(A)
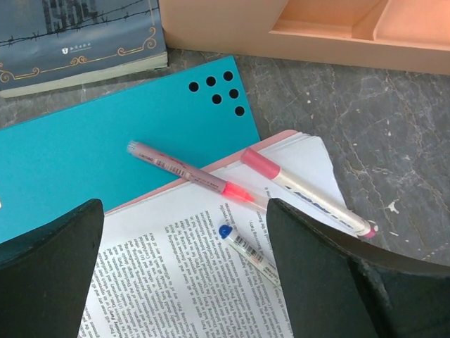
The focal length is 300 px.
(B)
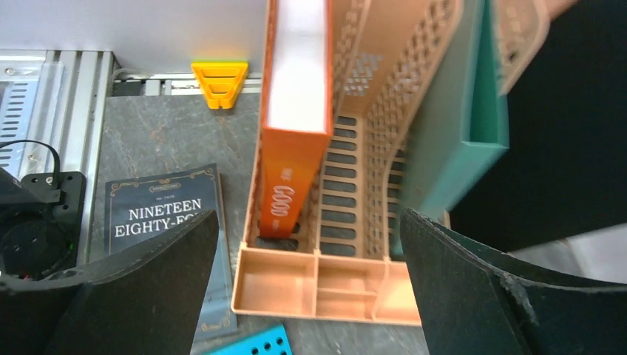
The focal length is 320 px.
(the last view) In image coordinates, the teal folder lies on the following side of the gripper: right.
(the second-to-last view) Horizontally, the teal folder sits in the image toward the left.
